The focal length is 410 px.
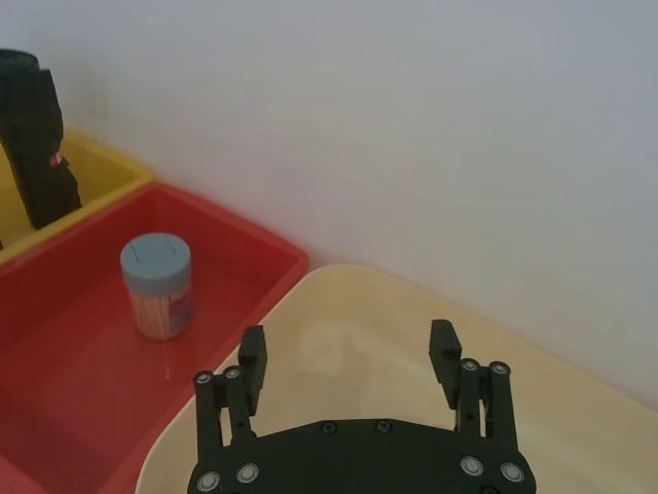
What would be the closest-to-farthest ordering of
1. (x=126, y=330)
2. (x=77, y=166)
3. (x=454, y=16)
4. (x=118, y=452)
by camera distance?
(x=454, y=16) < (x=118, y=452) < (x=126, y=330) < (x=77, y=166)

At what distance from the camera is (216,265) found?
0.398 m

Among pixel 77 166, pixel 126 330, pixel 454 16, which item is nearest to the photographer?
pixel 454 16

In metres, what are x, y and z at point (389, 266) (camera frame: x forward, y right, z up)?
(0.339, 0.053, -0.016)

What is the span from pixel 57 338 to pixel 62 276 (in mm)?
50

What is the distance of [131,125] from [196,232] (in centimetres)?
12.3

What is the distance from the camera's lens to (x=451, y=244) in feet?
0.983

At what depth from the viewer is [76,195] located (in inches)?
15.79

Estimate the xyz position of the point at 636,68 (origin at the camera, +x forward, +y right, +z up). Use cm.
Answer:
(20.2, 15.7, 9.0)

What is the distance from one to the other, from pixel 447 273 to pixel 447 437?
0.215m

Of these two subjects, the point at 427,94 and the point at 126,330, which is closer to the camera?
the point at 427,94

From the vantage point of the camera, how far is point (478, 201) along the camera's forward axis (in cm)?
27.0

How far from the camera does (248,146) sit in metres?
0.336

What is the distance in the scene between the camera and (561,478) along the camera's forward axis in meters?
0.300

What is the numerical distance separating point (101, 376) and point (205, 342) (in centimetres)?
8.1

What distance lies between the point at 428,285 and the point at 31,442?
30.8 cm

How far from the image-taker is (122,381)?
31.0cm

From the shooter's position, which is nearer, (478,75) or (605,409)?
(478,75)

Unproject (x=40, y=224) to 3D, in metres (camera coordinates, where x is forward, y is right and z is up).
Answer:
(0.389, -0.277, 0.022)

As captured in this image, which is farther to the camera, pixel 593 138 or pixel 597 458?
pixel 597 458

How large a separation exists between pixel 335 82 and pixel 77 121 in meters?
0.311

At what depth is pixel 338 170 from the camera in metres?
0.305

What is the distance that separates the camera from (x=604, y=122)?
8.57 inches
